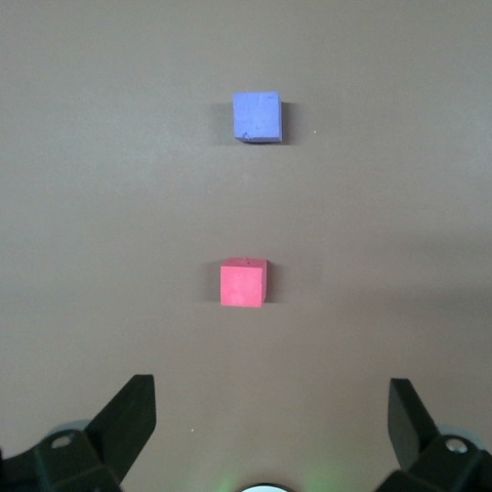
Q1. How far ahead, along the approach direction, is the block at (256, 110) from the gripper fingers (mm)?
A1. 386 mm.

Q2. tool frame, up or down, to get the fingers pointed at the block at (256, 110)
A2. Up.

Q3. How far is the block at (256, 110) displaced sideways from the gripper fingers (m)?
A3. 0.045 m to the left.

